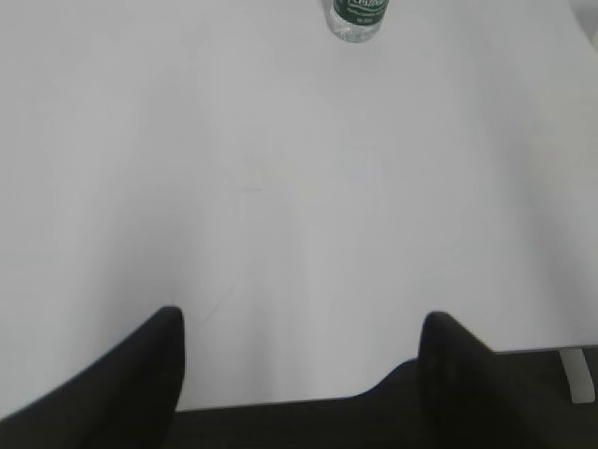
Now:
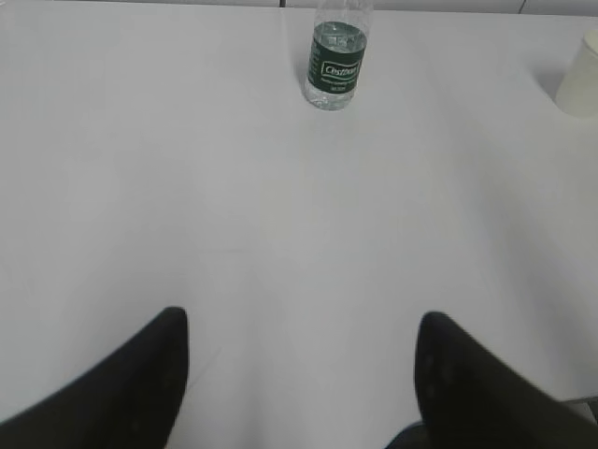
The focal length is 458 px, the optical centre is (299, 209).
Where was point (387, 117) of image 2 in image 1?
[414, 52]
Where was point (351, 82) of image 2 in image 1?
[379, 14]
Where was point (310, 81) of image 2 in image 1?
[336, 10]
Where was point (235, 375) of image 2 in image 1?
[253, 311]
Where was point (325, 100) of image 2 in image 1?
[350, 31]
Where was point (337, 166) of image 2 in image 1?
[359, 106]
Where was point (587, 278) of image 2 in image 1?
[597, 232]
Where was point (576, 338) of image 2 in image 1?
[578, 290]
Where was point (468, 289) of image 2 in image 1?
[478, 239]
